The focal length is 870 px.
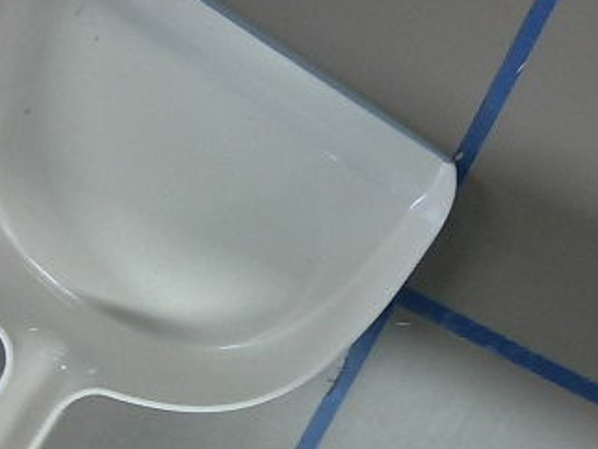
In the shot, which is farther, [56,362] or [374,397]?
[374,397]

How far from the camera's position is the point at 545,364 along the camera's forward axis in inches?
17.42

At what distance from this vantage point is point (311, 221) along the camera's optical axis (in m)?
0.42

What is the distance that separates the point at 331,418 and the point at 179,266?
0.364 feet

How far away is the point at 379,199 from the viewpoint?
0.42 m

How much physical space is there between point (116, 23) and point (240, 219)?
0.11m

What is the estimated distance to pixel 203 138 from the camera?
414 millimetres

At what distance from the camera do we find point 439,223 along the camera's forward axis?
39.8cm

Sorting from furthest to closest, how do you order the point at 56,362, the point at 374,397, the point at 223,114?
the point at 374,397 > the point at 223,114 > the point at 56,362

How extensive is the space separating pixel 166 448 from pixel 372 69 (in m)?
0.21

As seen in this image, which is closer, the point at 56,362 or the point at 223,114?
the point at 56,362

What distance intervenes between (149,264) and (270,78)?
0.347ft

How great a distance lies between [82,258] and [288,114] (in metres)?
0.12

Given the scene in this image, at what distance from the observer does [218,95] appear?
41.2 centimetres

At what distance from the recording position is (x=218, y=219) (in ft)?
1.38

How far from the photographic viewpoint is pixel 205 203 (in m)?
0.42

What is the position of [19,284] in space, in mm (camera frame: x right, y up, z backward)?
(-134, -29, -415)

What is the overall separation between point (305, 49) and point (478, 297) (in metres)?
0.15

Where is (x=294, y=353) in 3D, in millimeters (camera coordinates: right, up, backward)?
(-2, -61, -410)

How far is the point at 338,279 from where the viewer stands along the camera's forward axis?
0.42 meters

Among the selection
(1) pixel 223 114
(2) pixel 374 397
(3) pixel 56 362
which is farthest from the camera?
(2) pixel 374 397

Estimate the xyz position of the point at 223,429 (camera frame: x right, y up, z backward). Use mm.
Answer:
(-39, -105, -439)
